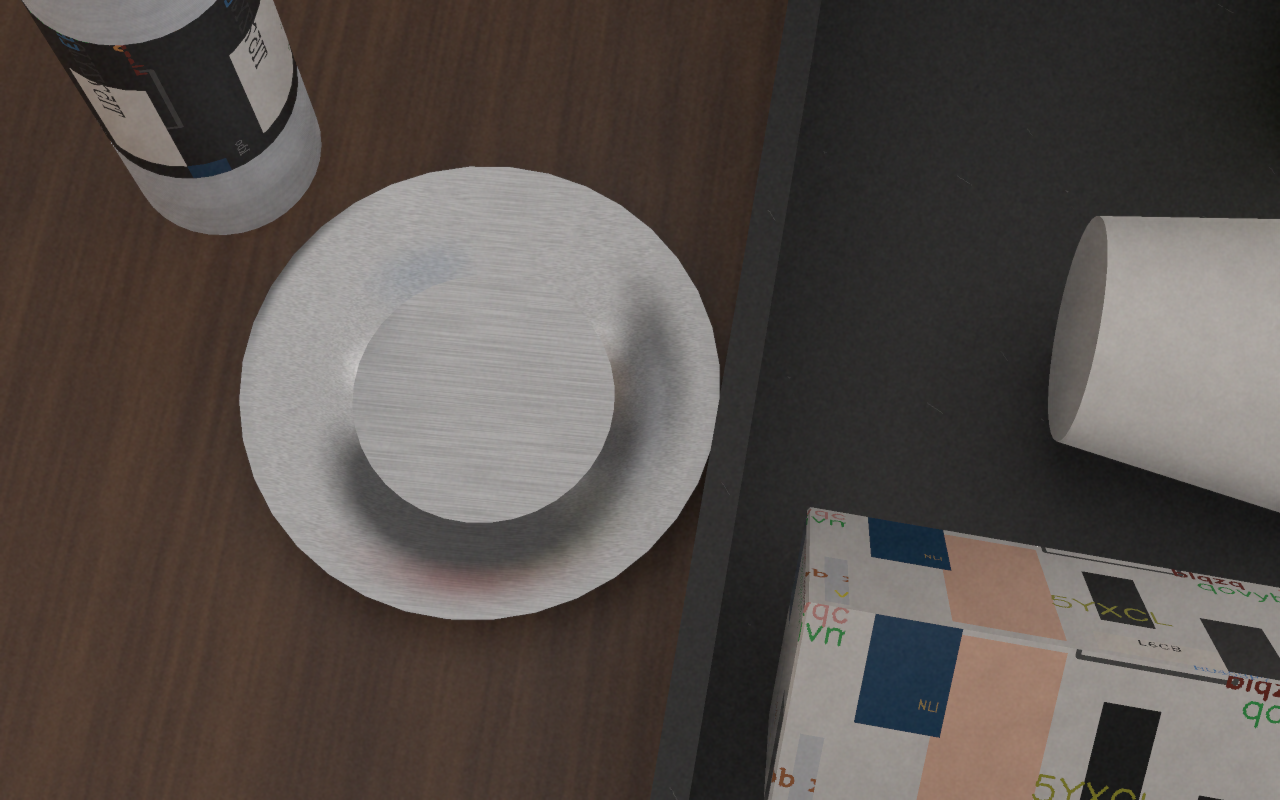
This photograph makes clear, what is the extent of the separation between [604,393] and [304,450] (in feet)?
0.297

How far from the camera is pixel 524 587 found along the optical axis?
1.596 ft

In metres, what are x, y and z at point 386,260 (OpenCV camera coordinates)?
(-0.078, -0.043, 0.523)

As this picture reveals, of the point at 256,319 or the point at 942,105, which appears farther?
the point at 942,105

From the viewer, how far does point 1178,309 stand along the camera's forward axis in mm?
441

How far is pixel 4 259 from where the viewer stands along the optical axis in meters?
0.534

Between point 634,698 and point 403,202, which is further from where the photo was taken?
point 403,202

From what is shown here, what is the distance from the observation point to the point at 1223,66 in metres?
0.553

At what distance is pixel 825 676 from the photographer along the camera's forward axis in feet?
1.337

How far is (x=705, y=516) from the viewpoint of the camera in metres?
0.430

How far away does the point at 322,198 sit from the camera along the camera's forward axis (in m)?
0.541

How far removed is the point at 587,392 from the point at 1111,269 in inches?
6.25

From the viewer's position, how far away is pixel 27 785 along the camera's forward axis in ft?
1.583

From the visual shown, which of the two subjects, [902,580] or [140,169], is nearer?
[902,580]

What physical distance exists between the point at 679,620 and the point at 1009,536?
0.100m

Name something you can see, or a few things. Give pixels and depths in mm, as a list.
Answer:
- plate (479, 393): 516 mm

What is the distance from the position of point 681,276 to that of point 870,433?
0.243ft

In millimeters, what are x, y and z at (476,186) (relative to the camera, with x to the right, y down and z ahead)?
(-50, -66, 526)
